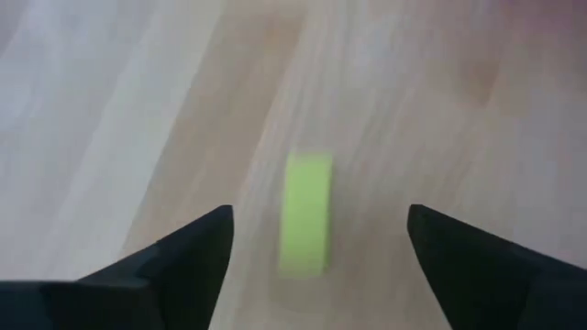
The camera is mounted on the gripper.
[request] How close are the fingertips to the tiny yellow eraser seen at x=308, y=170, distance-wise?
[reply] Around 31 mm.
